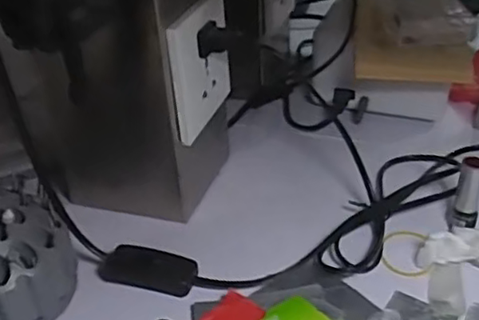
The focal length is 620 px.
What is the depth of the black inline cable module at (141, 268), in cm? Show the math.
Edge pixels: (103, 259), (194, 279)
Real size ≈ 6.2 cm
Apparent size = √((194 − 103)² + (279 − 259)²) = 93 px
Distance from the camera = focal length × real size ÷ apparent size = 620 × 6.2 ÷ 93 = 41.3 cm
